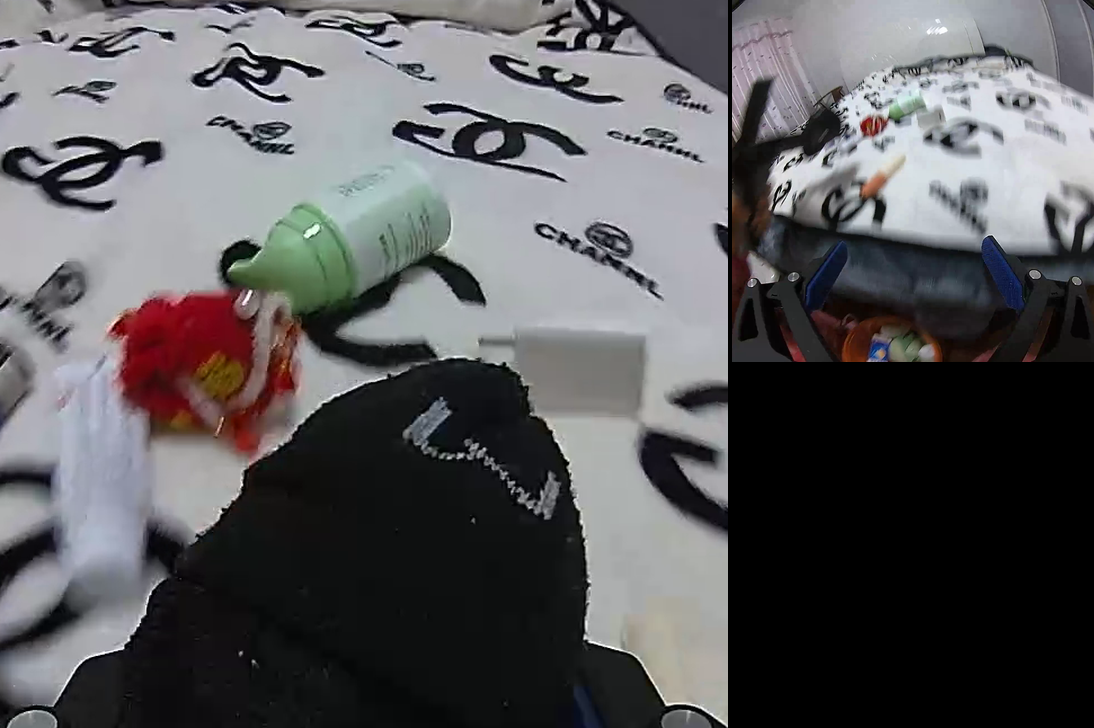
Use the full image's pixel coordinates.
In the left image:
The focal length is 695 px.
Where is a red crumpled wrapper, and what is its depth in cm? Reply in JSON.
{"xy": [206, 366], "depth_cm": 22.5}
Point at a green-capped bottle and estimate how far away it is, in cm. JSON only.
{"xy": [359, 231], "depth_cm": 27.6}
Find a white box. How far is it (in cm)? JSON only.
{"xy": [584, 366], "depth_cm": 25.4}
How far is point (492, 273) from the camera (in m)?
0.309
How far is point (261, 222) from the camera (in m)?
0.327
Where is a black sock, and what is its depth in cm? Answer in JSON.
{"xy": [393, 553], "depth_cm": 7.7}
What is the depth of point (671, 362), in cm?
27.1
